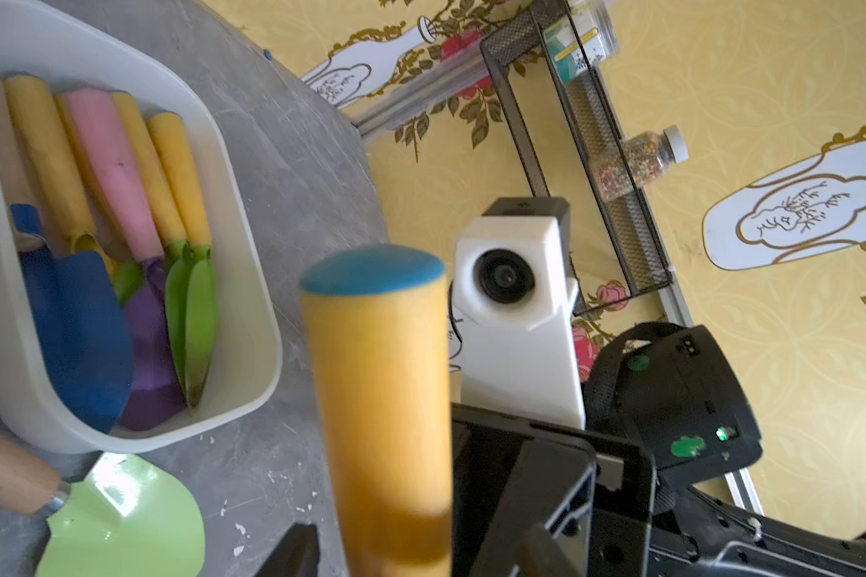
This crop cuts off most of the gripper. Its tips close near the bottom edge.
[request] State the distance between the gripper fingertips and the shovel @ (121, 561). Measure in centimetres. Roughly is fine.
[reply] 24
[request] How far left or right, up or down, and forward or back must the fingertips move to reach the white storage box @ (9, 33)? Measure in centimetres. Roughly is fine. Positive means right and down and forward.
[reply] [-23, -11, 22]
